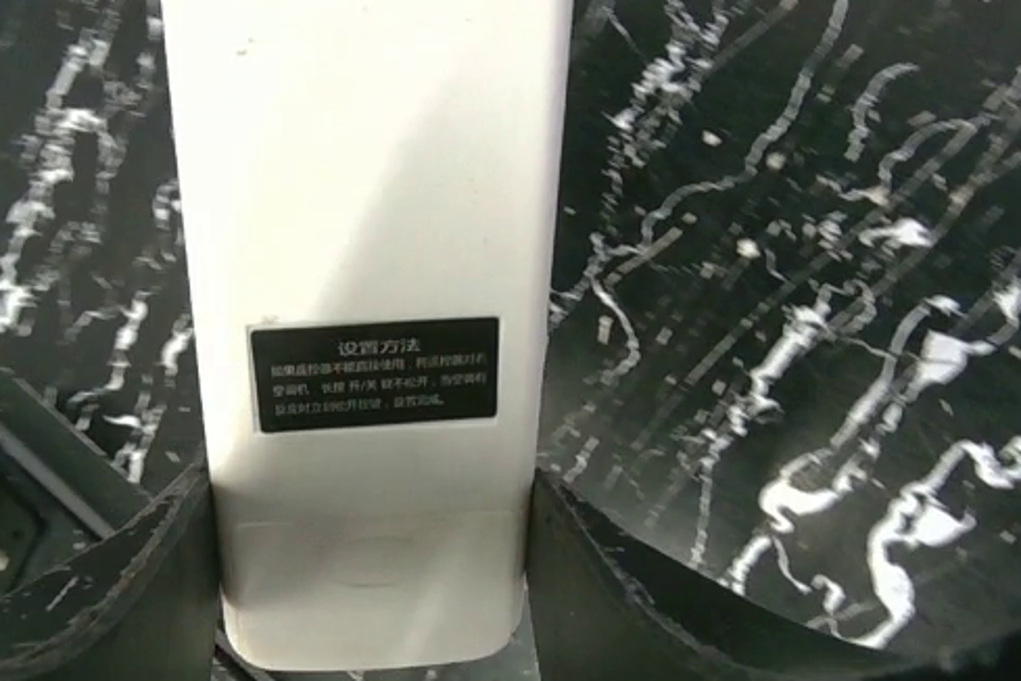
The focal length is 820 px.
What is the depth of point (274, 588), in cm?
13.8
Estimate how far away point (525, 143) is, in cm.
11.2
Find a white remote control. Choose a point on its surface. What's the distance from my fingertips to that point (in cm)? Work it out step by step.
Where the fingertips would meet: at (380, 493), depth ≈ 14.9 cm
White remote control: at (366, 32), depth ≈ 10.4 cm
Ahead = object depth - fingertip depth = 10.4 - 14.9 = -4.5 cm
Right of the fingertips ≈ -0.1 cm
Down from the fingertips ≈ -6.5 cm
Straight-line distance = sqrt(ahead^2 + right^2 + down^2) = sqrt((-4.5)^2 + (-0.1)^2 + (-6.5)^2) = 7.9 cm
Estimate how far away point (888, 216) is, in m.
0.310
